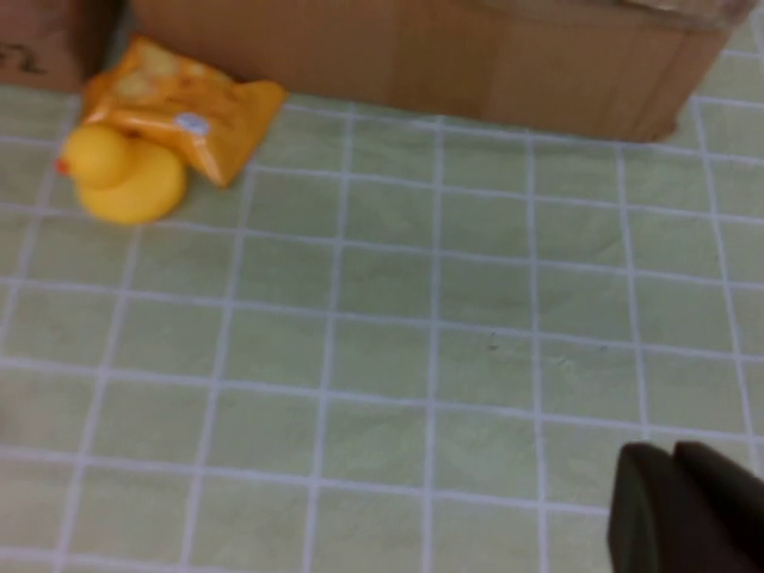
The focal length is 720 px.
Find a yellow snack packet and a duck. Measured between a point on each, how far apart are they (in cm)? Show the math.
Yellow snack packet: at (160, 96), depth ≈ 36.6 cm
Duck: at (131, 182), depth ≈ 34.6 cm
Difference in the image plane ≈ 4.7 cm
Depth difference = 36.6 - 34.6 = 2.0 cm
Straight-line distance = sqrt(difference in the image plane^2 + depth difference^2) = sqrt(4.7^2 + 2.0^2) = 5.1 cm
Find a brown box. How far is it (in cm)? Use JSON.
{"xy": [598, 68], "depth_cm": 35.7}
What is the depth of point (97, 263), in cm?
35.1
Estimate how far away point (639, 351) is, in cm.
35.3
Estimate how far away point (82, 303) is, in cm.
34.1
